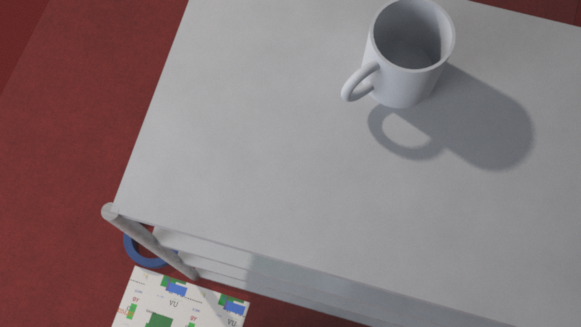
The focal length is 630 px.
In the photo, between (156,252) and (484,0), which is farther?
(484,0)

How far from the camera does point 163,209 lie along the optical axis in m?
0.590

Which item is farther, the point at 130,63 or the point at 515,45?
the point at 130,63

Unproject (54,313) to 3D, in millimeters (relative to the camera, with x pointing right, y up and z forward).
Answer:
(-401, -255, 1062)

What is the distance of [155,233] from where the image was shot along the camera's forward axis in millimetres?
750

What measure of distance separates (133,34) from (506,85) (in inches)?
31.70

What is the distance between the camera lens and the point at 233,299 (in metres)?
1.065

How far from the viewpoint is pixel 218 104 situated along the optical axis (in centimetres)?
62.1

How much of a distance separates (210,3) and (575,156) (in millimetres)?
395

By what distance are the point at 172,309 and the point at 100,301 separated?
0.124 metres

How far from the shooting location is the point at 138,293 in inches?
42.12

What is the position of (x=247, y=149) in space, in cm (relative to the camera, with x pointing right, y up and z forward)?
(-4.2, 1.4, 60.7)

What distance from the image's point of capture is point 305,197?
592mm

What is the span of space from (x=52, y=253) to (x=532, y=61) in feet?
2.771

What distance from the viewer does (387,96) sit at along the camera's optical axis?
0.597 m

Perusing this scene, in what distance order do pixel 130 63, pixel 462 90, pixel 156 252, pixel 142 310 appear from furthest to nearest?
1. pixel 130 63
2. pixel 142 310
3. pixel 156 252
4. pixel 462 90

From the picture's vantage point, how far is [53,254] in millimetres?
1091

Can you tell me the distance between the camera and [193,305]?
1.063 metres

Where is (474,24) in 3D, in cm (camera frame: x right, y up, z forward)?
(19.0, 14.2, 64.3)

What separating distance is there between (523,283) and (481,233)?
5.7cm

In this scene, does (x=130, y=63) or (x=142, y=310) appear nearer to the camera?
(x=142, y=310)

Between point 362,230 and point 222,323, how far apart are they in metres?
0.546

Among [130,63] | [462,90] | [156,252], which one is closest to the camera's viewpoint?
[462,90]
